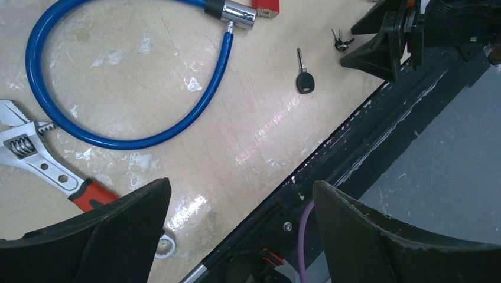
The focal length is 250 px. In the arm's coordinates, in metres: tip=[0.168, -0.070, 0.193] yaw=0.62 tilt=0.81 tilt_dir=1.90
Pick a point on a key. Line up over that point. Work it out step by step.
Key: pixel (305, 82)
Where the gripper would land: (205, 151)
Error right in the image ≈ 0.138 m
Error up in the image ≈ 0.095 m
Image right, in the arm's axes = (cos(yaw), sin(yaw)) = (cos(0.62), sin(0.62)) = (0.814, 0.581)
Image up, in the arm's axes = (-sin(yaw), cos(yaw)) = (-0.581, 0.814)
Move = error right × image right + error up × image up = 0.138 × (0.814, 0.581) + 0.095 × (-0.581, 0.814) = (0.057, 0.158) m
Goal = tip + move = (0.168, -0.070) + (0.057, 0.158) = (0.225, 0.088) m
Distance to move = √(0.057² + 0.158²) = 0.168 m
Lined up before the move (within 0.02 m)? 0.168 ≥ 0.02, so no
